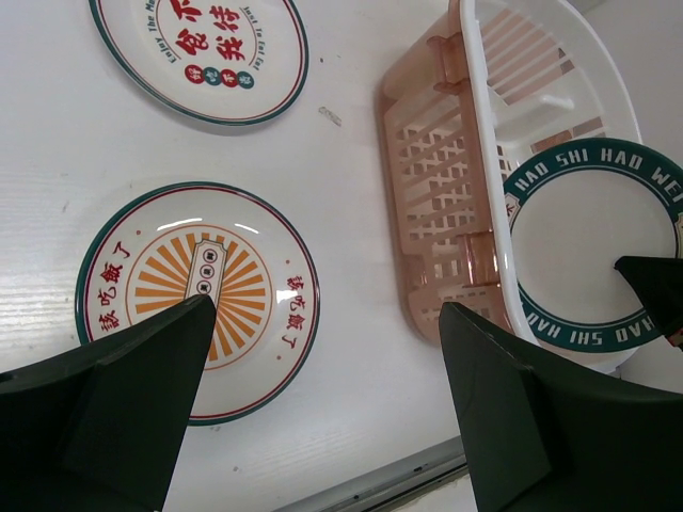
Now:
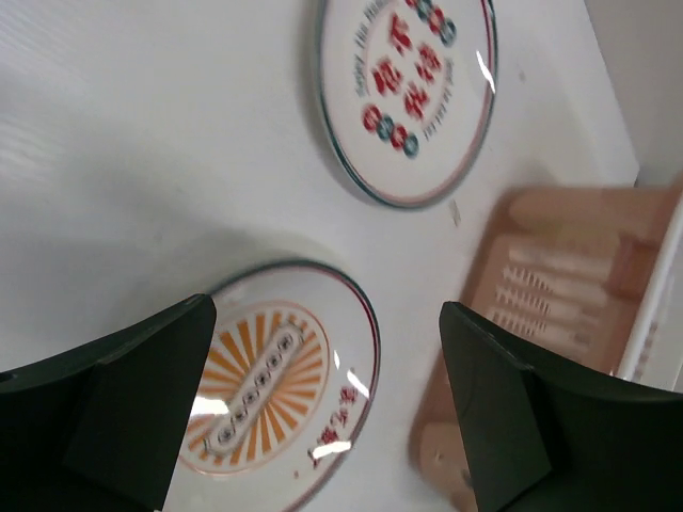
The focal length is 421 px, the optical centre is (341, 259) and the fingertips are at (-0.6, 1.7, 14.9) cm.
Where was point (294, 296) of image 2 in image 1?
[193, 215]
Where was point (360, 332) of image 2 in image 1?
[275, 229]
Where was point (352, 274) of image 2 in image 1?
[238, 186]
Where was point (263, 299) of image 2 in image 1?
[166, 224]
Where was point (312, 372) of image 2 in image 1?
[251, 274]
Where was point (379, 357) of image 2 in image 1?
[303, 242]
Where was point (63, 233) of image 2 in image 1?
out of view
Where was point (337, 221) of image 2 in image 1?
[209, 155]
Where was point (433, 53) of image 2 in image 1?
[224, 8]
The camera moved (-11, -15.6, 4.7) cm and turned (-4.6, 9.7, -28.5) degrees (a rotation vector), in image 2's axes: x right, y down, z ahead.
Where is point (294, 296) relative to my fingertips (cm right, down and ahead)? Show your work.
In image 1: (193, 215)
Lens distortion: small
With the camera's turn undone = (193, 215) rotated by (4.6, -9.7, 28.5) degrees = (159, 87)
Parallax in y = 87 - 296 = -209 px
Pixels from centre = 87 - 259 = -172 px
Depth = (focal length * move down - pixels from centre * move ahead) / parallax = (421 * (-15.6) - (-172) * 4.7) / (-209) = (-6567.6 - (-808.4)) / (-209) = -5759.2 / (-209) = 27.6 cm
Right of the camera = (x - centre x) * depth / focal length = (294 - 341) * 27.6 / 421 = -3.1 cm
Down from the camera = (y - centre y) * depth / focal length = (296 - 259) * 27.6 / 421 = 2.4 cm
From the fingertips = (right, down, depth) - fingertips = (-3.1, 2.4, 27.6) - (-0.6, 1.7, 14.9) = (-2.5, 0.7, 12.7) cm
Between the fingers? no
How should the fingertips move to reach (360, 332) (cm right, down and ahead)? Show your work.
In image 1: (275, 229)
Lens distortion: small
With the camera's turn undone = (275, 229) rotated by (4.6, -9.7, 28.5) degrees = (233, 147)
Parallax in y = 147 - 332 = -185 px
Pixels from centre = 147 - 259 = -112 px
Depth = (focal length * move down - pixels from centre * move ahead) / parallax = (421 * (-15.6) - (-112) * 4.7) / (-185) = (-6567.6 - (-526.4)) / (-185) = -6041.2 / (-185) = 32.7 cm
Right of the camera = (x - centre x) * depth / focal length = (360 - 341) * 32.7 / 421 = 1.5 cm
Down from the camera = (y - centre y) * depth / focal length = (332 - 259) * 32.7 / 421 = 5.7 cm
From the fingertips = (right, down, depth) - fingertips = (1.5, 5.7, 32.7) - (-0.6, 1.7, 14.9) = (2.1, 4.0, 17.8) cm
Between the fingers? no
